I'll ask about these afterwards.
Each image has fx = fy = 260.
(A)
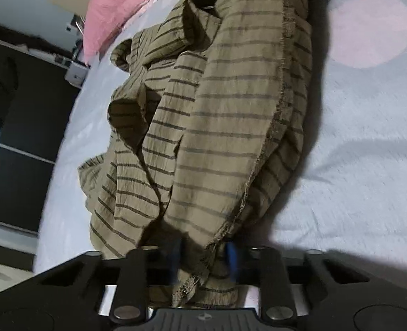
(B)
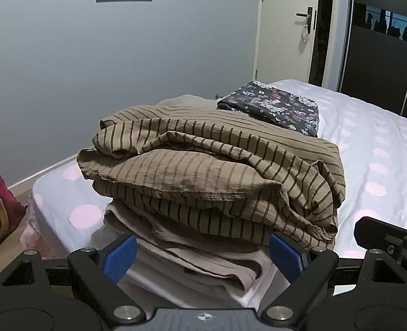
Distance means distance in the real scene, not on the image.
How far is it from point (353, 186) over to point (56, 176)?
~745 mm
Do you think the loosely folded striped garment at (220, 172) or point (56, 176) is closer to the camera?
Going with the loosely folded striped garment at (220, 172).
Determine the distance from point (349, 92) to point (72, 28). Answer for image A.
Looks like 2166 mm.
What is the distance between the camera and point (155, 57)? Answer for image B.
Depth: 1599 mm.
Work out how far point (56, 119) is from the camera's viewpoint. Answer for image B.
Point (56, 119) sits about 1250 mm away.
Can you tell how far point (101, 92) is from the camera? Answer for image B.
1412 mm, roughly.
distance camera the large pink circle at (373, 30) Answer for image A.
Somewhere near 114 mm.
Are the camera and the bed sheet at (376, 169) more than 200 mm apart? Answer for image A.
Nope
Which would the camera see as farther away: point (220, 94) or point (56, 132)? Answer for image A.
I think point (56, 132).
